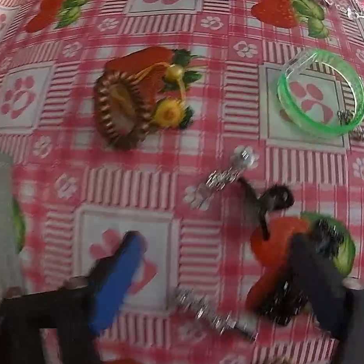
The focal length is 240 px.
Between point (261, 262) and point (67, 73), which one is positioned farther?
point (67, 73)

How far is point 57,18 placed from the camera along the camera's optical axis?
0.192m

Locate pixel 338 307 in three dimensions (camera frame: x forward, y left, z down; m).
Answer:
(0.059, -0.050, 0.043)

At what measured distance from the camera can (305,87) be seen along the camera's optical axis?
0.163 m

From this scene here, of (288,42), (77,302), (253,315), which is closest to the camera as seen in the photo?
(77,302)

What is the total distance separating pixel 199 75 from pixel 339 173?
130mm

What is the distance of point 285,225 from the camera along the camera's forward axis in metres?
0.149

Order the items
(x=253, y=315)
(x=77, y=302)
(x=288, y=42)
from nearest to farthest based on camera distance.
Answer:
(x=77, y=302)
(x=253, y=315)
(x=288, y=42)

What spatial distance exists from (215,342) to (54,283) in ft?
0.409

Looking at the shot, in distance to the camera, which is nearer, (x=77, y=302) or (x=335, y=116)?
(x=77, y=302)

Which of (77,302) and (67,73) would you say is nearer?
(77,302)

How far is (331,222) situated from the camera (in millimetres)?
146

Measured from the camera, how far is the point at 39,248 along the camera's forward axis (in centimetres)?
15.7

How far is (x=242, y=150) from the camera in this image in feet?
0.518

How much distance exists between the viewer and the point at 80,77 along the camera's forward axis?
0.176 meters

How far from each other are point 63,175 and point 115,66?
9.4 cm

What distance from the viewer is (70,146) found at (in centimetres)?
16.7

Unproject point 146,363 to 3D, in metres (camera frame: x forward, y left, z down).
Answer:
(0.140, 0.031, 0.134)

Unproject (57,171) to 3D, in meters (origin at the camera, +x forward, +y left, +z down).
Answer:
(0.165, 0.095, -0.007)

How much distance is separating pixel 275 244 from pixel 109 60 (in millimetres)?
191

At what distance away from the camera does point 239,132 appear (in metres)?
0.160

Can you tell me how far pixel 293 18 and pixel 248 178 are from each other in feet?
0.557

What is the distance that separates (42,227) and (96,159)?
0.225 ft
